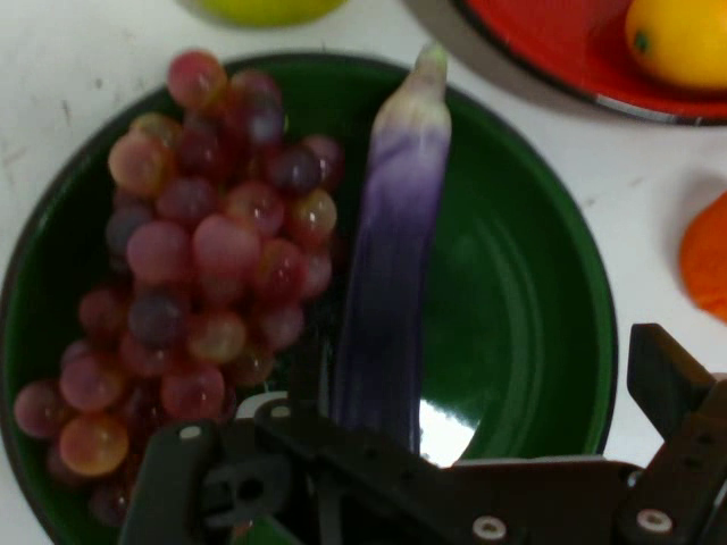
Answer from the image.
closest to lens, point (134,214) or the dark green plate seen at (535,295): point (134,214)
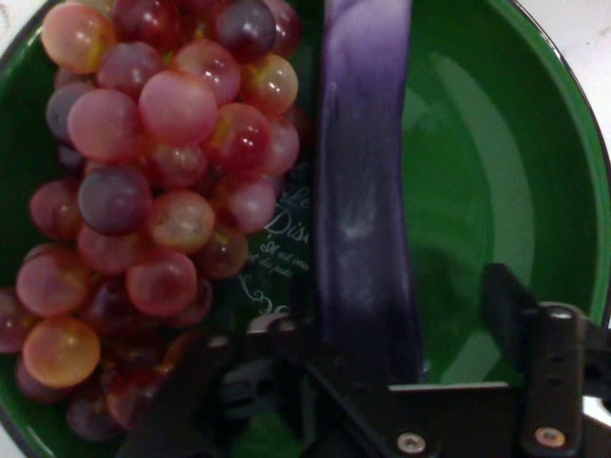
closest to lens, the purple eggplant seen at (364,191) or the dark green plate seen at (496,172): the purple eggplant
